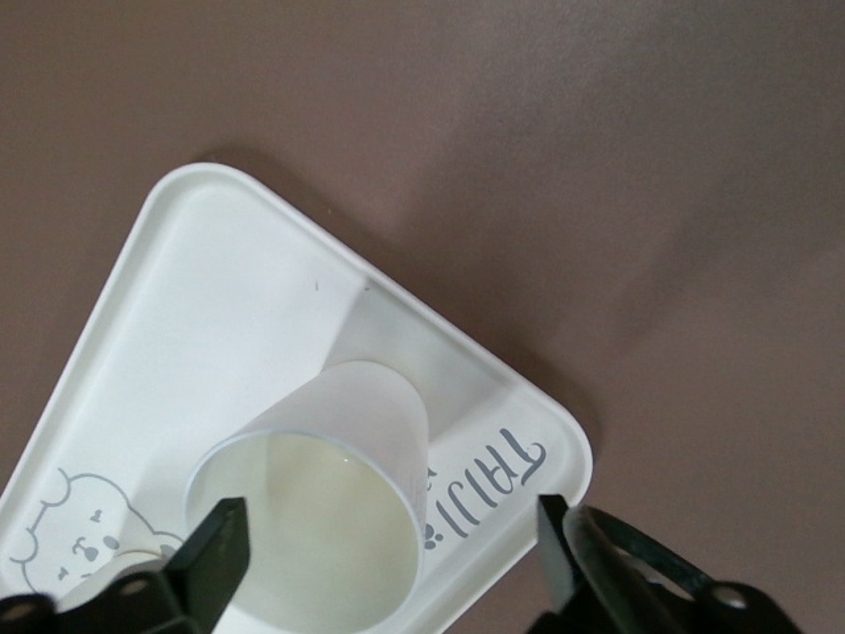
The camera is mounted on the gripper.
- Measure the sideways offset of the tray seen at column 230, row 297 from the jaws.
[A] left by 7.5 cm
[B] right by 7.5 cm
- [A]
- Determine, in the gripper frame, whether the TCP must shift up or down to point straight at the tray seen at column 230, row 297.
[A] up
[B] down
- [A]
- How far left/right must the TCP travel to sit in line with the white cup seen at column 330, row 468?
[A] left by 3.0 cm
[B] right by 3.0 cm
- [A]
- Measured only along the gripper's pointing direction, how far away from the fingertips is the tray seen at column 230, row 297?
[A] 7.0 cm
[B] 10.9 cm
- [A]
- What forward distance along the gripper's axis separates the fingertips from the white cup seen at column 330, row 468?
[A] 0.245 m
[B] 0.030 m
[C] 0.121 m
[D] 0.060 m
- [D]
